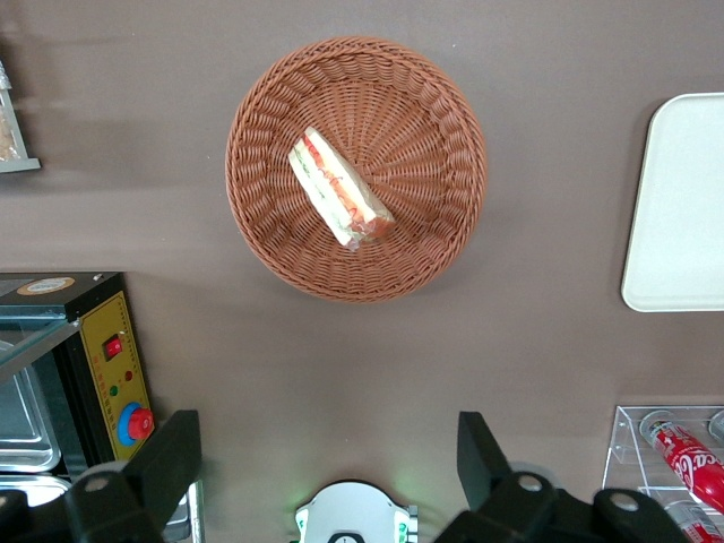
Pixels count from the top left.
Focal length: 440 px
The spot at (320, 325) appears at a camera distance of 62 centimetres.
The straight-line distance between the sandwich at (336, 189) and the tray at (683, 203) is 43 centimetres.
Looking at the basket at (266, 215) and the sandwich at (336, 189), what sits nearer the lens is the sandwich.
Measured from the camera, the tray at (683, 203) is 53 centimetres away.
